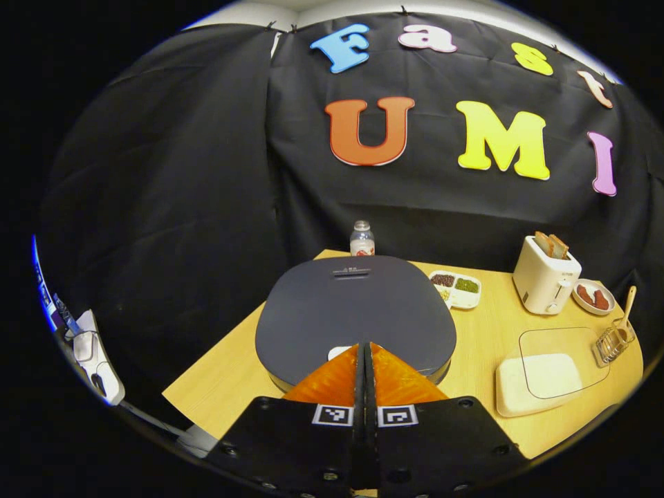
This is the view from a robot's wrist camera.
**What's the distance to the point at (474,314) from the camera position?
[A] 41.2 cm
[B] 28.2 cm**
[A] 41.2 cm

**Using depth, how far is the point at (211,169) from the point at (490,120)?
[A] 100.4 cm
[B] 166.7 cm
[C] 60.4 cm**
[A] 100.4 cm

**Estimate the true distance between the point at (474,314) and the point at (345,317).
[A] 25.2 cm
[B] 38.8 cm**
[B] 38.8 cm

